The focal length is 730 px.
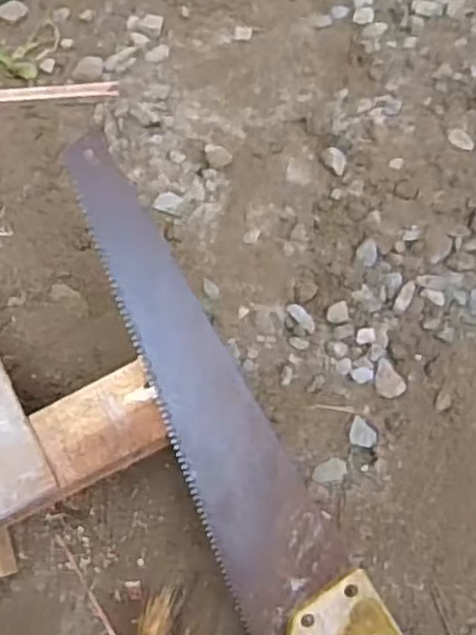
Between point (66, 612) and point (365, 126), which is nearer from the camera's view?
point (66, 612)

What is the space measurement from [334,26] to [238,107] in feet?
0.394

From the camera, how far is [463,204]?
65.6 centimetres

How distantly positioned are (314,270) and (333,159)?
9.7 cm

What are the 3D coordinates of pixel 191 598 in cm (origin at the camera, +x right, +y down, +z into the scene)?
(-3.6, 22.1, 55.5)

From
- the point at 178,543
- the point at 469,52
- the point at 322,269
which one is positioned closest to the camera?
the point at 178,543

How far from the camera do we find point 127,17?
750 millimetres

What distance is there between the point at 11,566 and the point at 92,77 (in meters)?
0.457

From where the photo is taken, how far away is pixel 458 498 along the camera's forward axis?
23.64 inches

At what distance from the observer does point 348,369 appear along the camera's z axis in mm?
624

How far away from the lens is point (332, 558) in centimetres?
53.1

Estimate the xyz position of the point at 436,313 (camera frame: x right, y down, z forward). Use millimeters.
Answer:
(163, -1, 640)

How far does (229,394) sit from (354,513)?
16.8 cm

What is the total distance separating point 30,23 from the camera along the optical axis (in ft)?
2.483

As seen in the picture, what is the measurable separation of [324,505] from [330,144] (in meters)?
0.308

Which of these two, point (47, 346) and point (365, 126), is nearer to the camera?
point (47, 346)

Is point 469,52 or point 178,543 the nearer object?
point 178,543

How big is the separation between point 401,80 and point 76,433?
42.4 cm

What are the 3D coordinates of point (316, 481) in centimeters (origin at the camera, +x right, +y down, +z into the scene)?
(6.3, 13.4, 59.3)

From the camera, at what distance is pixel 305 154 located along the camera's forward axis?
0.666m

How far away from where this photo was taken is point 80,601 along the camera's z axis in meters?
0.552

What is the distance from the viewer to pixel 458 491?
0.602 metres

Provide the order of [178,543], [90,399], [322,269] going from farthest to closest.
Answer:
[322,269] → [178,543] → [90,399]
